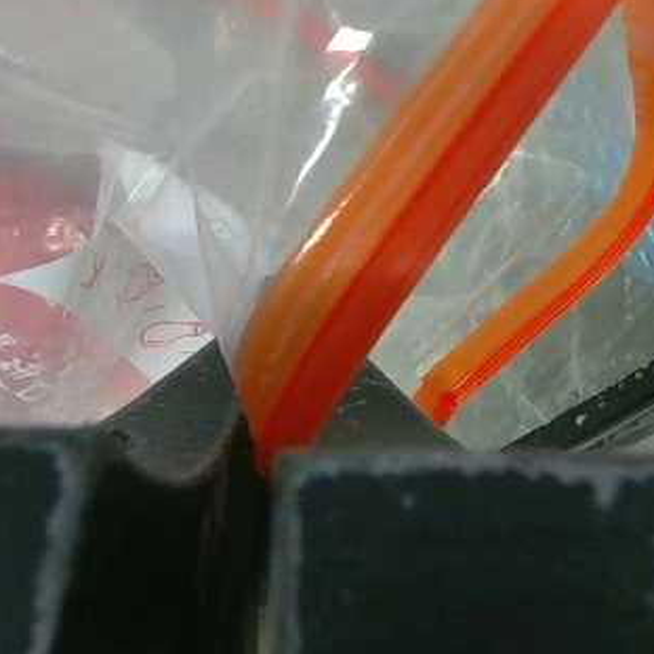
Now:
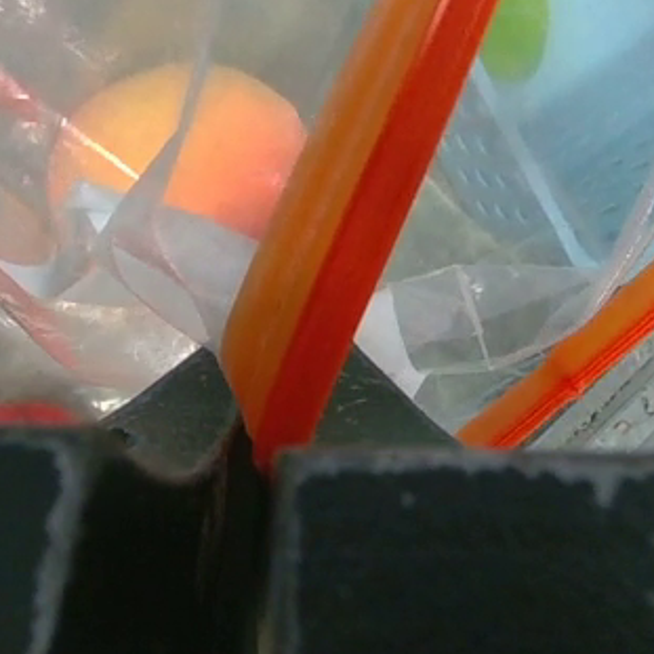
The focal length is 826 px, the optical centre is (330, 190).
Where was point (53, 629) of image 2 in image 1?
on the gripper
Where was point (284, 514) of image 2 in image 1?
on the gripper
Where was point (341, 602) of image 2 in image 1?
on the gripper
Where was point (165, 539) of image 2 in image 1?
on the gripper
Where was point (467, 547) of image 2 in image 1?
on the gripper
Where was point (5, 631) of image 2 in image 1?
on the gripper
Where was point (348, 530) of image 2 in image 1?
on the gripper
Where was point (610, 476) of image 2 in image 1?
on the gripper
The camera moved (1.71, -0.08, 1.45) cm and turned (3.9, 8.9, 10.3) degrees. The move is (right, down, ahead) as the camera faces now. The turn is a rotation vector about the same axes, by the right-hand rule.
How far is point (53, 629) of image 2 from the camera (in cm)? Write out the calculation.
Same point in image 1: it moves with the camera, so can't triangulate
Depth ≈ 3.5 cm
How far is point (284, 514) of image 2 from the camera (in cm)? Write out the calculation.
Same point in image 1: it moves with the camera, so can't triangulate
Depth ≈ 3.4 cm
